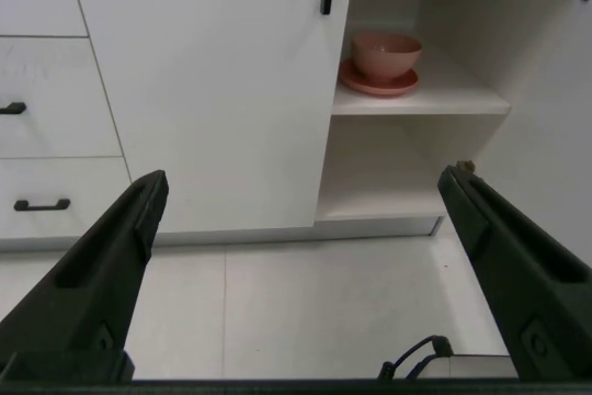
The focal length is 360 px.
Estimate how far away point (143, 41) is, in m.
0.539
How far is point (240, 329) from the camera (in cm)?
75.7
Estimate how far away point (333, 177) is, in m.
0.935
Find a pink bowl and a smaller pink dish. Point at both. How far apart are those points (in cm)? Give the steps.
Pink bowl: pixel (393, 54), depth ≈ 67.7 cm
Smaller pink dish: pixel (405, 82), depth ≈ 71.1 cm
Offset across the image ≈ 5.5 cm
Depth offset = 71.1 - 67.7 = 3.4 cm
Straight-line distance = √(offset across the image² + depth offset²) = √(5.5² + 3.4²) = 6.5 cm
